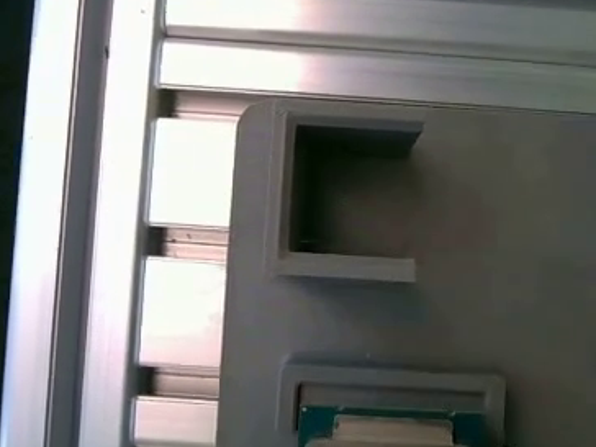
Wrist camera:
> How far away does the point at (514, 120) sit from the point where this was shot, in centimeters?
About 17.9 centimeters.
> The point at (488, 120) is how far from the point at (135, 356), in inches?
approx 4.8 inches
